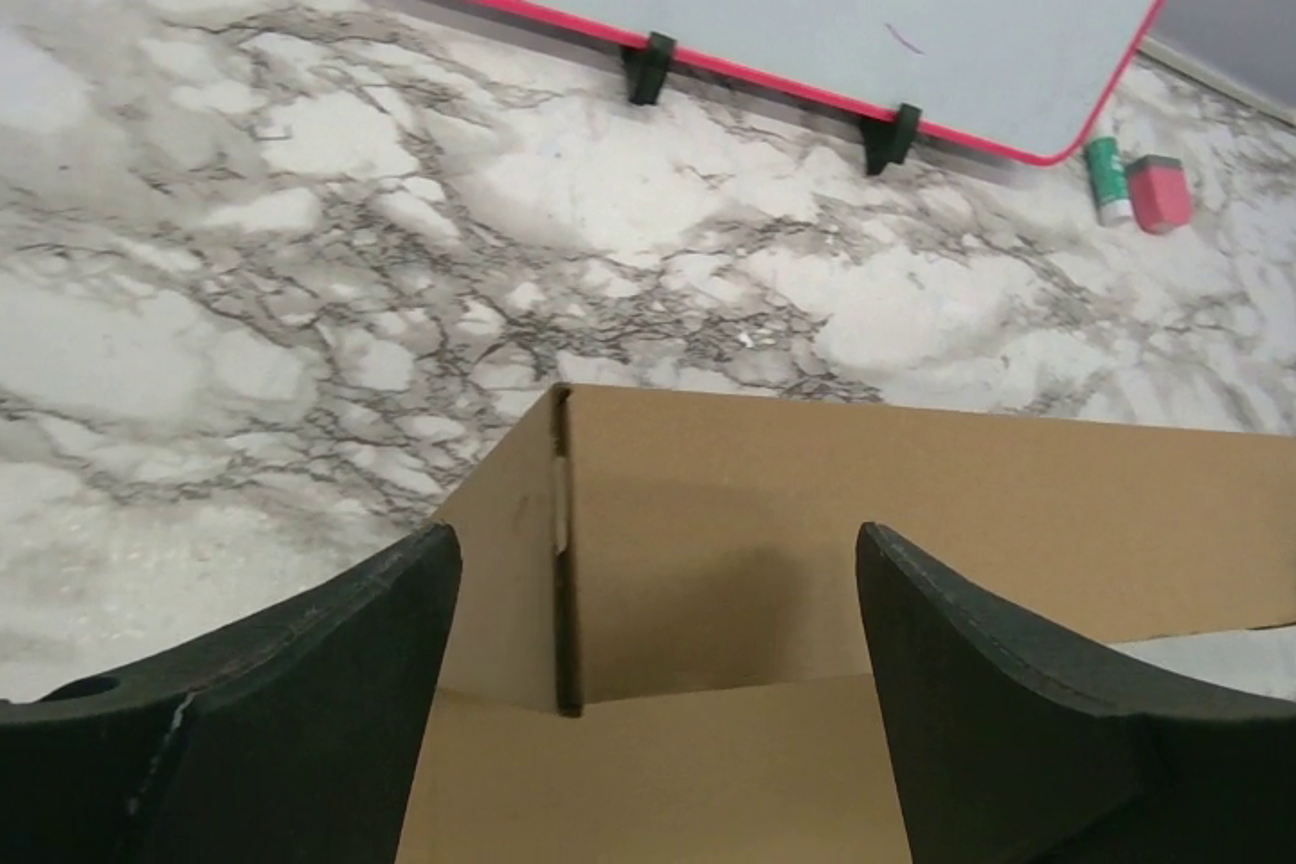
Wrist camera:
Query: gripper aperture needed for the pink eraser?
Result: 1.7 inches
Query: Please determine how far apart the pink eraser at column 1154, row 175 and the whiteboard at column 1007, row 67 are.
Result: 7.9 inches
